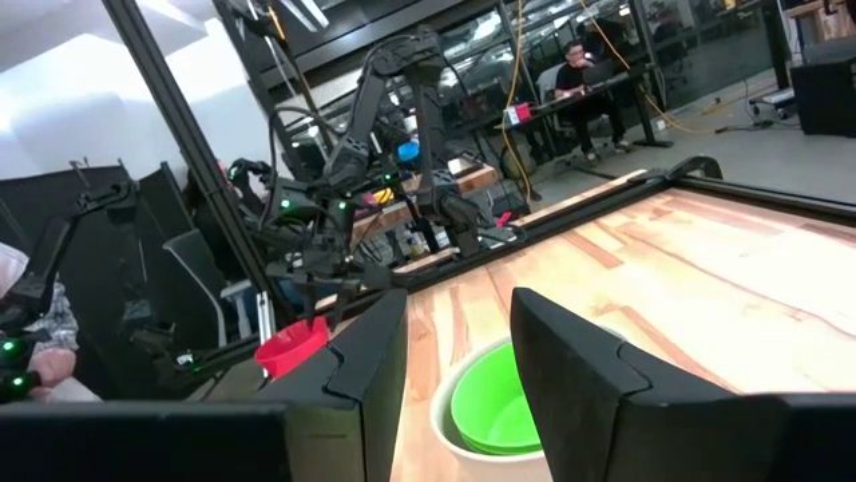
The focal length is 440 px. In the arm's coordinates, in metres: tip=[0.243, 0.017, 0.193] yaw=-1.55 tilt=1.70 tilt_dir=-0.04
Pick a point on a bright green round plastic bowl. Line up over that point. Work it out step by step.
Bright green round plastic bowl: pixel (491, 415)
Spot straight below the gripper: below the picture
Gap right in the picture ≈ -0.031 m
Gap up in the picture ≈ 0.195 m
Picture right, in the arm's axes = (cos(yaw), sin(yaw)) = (cos(-1.55), sin(-1.55)) = (0.021, -1.000)
Picture up, in the arm's axes = (-sin(yaw), cos(yaw)) = (1.000, 0.021)
Move = gap right × picture right + gap up × picture up = -0.031 × (0.021, -1.000) + 0.195 × (1.000, 0.021) = (0.194, 0.035) m
New position = tip + move = (0.243, 0.017) + (0.194, 0.035) = (0.437, 0.052) m
Length of the move = √(0.194² + 0.035²) = 0.197 m
Already lined up (within 0.02 m)? 0.197 ≥ 0.02, so no
